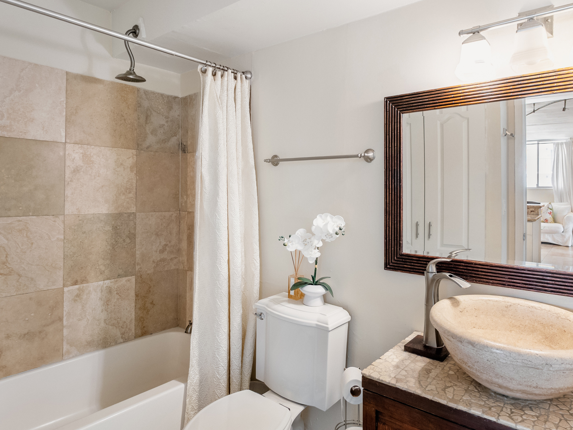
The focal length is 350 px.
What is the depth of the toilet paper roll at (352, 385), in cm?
154.1
